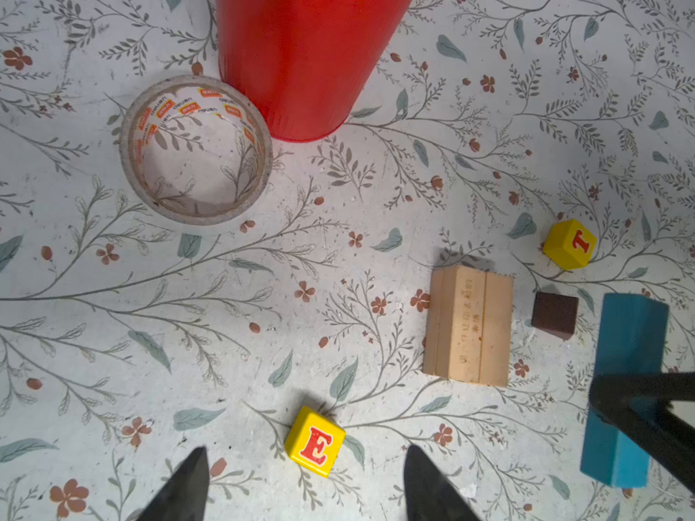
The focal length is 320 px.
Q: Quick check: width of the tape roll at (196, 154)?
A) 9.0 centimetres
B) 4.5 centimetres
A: A
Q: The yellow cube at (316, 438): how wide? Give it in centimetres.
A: 3.3 centimetres.
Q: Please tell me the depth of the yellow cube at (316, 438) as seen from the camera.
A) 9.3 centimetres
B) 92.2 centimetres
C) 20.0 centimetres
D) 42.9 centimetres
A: C
